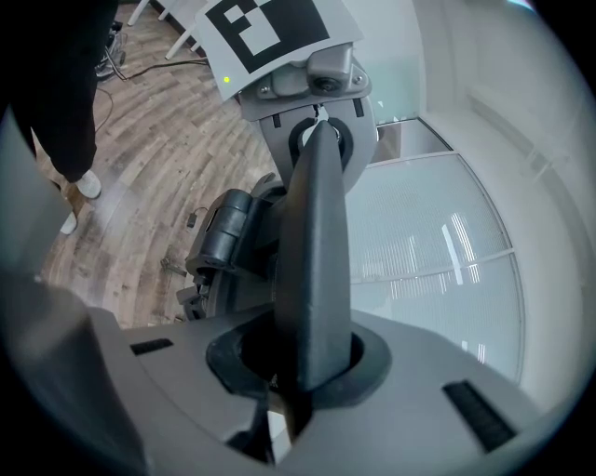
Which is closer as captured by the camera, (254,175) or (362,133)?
(362,133)

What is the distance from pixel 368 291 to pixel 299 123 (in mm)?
1004

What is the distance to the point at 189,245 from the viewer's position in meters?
0.832

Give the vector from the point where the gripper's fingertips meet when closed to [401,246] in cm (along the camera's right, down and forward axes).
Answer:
(72.0, 2.3, 76.6)

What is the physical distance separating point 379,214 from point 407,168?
1.919ft

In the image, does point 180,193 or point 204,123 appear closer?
point 180,193

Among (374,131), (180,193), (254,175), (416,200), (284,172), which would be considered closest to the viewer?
(374,131)

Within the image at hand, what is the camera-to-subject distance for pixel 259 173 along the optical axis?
1.655m

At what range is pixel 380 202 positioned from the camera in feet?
3.497

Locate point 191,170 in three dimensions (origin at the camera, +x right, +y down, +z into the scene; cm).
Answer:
(-86.6, -51.6, 87.3)

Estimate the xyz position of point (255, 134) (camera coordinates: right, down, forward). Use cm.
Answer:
(-64.0, -142.0, 164.6)

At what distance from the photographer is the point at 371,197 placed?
3.672 ft

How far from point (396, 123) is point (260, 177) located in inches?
80.12

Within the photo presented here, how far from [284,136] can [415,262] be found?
107.7 cm

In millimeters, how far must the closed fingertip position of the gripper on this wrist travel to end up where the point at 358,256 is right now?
984

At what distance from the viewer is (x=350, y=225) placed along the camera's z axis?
3.642 feet

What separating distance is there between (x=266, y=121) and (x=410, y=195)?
1.287m

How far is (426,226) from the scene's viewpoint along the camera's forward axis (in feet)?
2.725

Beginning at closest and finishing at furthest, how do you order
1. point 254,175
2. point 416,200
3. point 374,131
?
point 374,131 → point 416,200 → point 254,175

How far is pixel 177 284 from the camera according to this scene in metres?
0.698

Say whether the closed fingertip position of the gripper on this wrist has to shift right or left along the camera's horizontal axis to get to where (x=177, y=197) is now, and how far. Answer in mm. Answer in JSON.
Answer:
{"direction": "left", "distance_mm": 866}

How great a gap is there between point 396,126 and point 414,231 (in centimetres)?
181.5

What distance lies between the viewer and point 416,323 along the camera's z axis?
2.092 ft

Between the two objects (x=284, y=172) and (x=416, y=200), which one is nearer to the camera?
(x=284, y=172)

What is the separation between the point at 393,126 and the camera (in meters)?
1.557

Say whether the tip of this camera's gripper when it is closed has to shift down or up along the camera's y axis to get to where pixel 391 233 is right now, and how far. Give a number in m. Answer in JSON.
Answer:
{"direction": "up", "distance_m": 0.070}

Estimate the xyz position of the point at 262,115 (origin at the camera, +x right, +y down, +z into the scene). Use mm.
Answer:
(-36, -111, 102)
